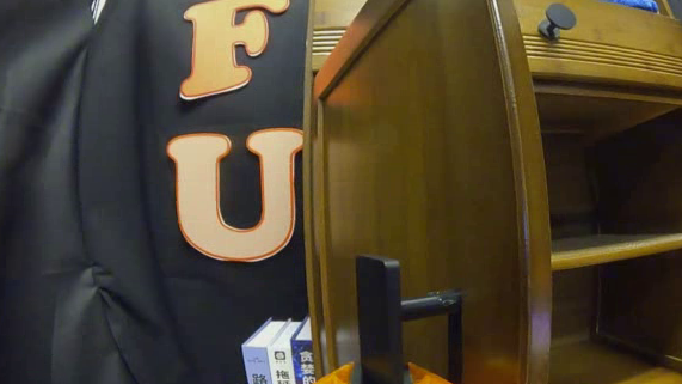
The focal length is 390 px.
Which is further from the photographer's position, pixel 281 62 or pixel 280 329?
pixel 281 62

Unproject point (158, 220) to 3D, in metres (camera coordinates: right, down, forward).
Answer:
(-0.443, 0.081, 0.848)

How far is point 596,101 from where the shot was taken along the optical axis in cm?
39.6

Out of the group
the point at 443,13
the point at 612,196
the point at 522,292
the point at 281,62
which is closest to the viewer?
the point at 522,292

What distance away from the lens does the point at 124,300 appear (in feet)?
2.629

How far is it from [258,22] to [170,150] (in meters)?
0.394

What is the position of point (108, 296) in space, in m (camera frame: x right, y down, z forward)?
(-0.580, 0.291, 0.785)

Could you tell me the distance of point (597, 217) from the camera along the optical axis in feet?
2.349

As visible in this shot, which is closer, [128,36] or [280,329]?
[280,329]

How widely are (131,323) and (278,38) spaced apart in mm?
860

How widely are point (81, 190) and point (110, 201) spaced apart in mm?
84

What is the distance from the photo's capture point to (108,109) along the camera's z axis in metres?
0.801

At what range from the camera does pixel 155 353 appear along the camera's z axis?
83.9 cm

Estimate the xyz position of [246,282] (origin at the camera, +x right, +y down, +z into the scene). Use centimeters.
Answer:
(-22.0, 23.6, 83.9)

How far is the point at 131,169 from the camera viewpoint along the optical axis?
0.823m

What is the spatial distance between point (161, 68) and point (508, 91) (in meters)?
0.913

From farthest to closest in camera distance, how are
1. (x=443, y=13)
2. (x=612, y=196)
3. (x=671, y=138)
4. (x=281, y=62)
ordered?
1. (x=281, y=62)
2. (x=612, y=196)
3. (x=671, y=138)
4. (x=443, y=13)

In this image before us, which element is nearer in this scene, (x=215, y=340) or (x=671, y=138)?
(x=671, y=138)

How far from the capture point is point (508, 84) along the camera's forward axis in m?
0.125

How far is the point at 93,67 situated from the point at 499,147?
1031mm

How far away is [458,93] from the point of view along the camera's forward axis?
0.152 metres

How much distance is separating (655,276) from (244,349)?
2.313ft

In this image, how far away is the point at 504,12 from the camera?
128mm
